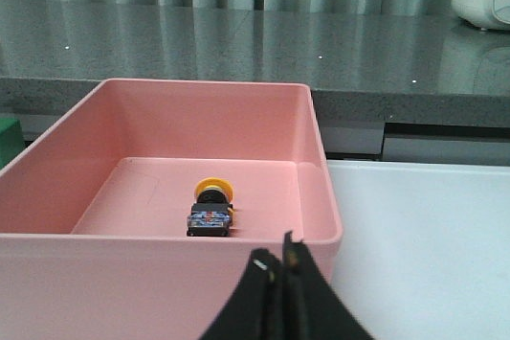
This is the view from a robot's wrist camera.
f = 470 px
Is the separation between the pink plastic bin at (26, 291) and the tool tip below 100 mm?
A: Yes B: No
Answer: B
